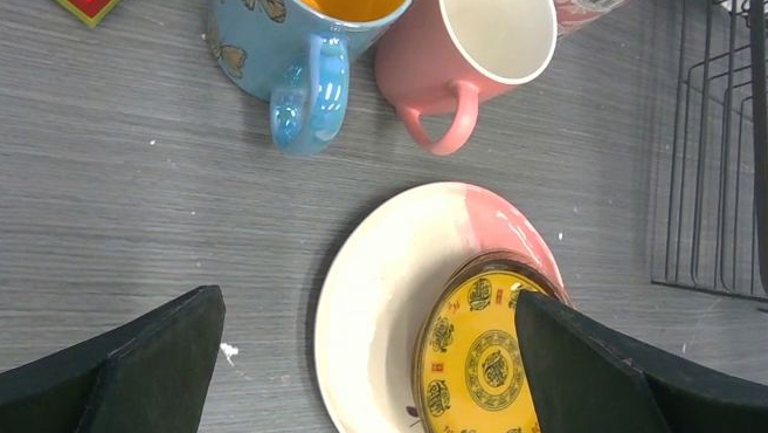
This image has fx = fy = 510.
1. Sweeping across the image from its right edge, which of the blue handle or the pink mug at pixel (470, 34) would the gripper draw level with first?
The pink mug.
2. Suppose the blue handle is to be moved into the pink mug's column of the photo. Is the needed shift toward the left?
No.
